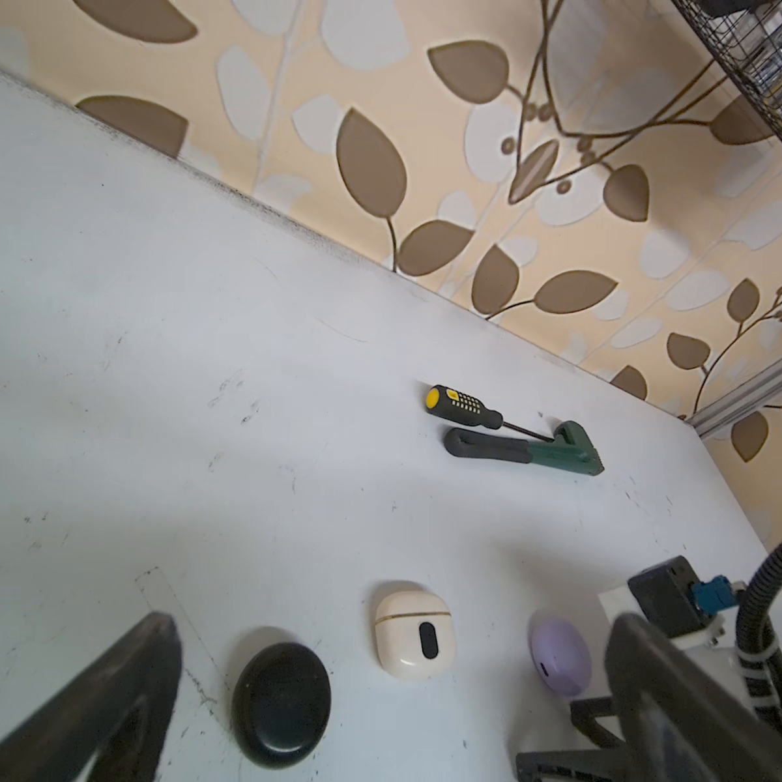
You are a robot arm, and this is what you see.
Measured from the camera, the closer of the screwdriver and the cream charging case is the cream charging case.
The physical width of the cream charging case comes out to 2 in.
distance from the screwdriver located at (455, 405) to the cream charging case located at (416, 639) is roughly 8 in
